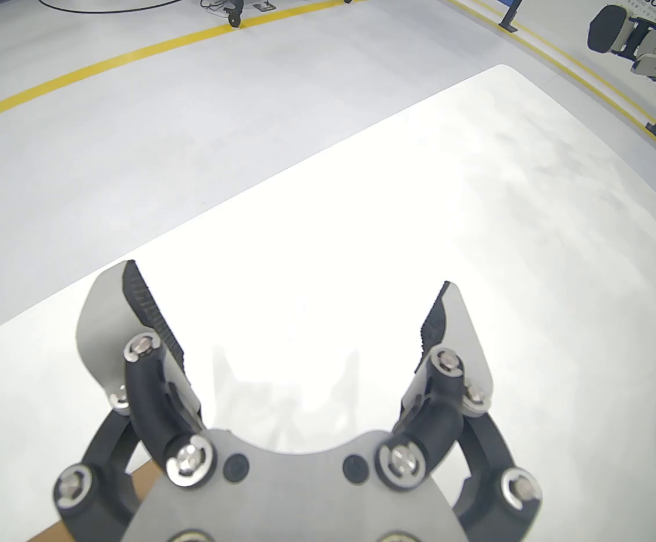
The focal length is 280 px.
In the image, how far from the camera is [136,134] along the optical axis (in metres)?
1.07

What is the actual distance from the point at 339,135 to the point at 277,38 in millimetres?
880

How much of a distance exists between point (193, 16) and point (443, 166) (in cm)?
207.6

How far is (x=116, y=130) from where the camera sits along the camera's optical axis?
41.74 inches

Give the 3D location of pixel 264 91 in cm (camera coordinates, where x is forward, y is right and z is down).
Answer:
(135.9, -31.5, -90.4)

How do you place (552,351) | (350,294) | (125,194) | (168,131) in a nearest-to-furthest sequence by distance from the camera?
(350,294)
(552,351)
(125,194)
(168,131)

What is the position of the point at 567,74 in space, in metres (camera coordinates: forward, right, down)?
(2.221, 1.925, -1.568)

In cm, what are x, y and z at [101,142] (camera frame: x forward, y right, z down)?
(101.9, -92.5, -53.0)

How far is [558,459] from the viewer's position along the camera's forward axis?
27.0 cm

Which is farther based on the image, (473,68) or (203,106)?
(473,68)

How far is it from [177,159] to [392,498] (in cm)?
128.5

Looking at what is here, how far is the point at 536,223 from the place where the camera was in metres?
0.40

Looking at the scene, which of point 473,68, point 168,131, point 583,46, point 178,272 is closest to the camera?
point 178,272

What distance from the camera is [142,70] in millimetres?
1254

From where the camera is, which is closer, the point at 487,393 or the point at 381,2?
the point at 487,393

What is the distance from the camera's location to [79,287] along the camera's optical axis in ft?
0.72

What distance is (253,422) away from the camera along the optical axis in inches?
8.40

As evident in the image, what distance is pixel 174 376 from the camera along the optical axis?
0.08m

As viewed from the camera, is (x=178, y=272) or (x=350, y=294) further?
(x=350, y=294)

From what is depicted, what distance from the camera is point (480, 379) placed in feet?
0.29

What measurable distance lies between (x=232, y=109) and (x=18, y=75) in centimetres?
110.6

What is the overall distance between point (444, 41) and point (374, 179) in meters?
2.38

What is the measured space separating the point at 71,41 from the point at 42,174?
1006mm
